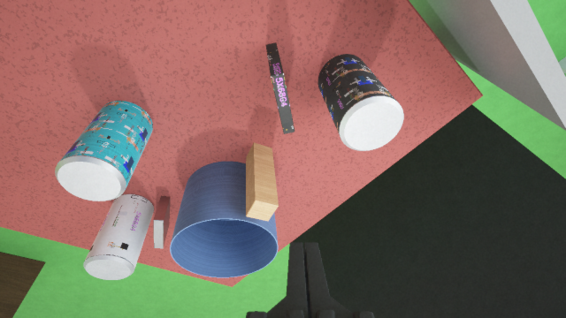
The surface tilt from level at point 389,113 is 0°.
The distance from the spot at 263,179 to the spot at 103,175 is 18.1 cm.
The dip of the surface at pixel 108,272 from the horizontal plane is 0°.
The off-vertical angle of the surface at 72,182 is 90°.
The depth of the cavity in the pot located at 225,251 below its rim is 11.3 cm.
